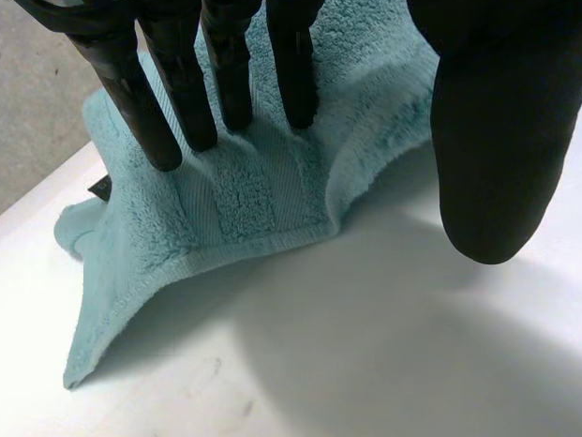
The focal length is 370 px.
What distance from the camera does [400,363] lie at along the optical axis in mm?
108

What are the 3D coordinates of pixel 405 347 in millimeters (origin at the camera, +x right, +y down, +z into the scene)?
(35, 39, 110)

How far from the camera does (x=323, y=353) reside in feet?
0.401

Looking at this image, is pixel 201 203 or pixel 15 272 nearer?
pixel 201 203

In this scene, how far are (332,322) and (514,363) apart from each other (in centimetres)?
5.6

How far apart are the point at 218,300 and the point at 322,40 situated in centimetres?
11.7

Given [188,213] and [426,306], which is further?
[188,213]

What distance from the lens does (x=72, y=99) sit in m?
0.568

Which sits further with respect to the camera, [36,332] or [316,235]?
[36,332]

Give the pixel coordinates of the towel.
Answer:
[246, 201]

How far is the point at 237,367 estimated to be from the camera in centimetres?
13.5

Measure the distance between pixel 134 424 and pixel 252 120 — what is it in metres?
0.131

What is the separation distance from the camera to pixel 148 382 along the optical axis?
152mm

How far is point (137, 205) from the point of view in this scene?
15.1 cm

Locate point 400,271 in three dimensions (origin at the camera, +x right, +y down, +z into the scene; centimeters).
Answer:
(3.9, 1.9, 12.9)

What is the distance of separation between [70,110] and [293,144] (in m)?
0.555

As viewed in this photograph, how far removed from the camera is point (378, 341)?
0.116 meters

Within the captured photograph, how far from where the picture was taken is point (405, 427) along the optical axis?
0.314ft
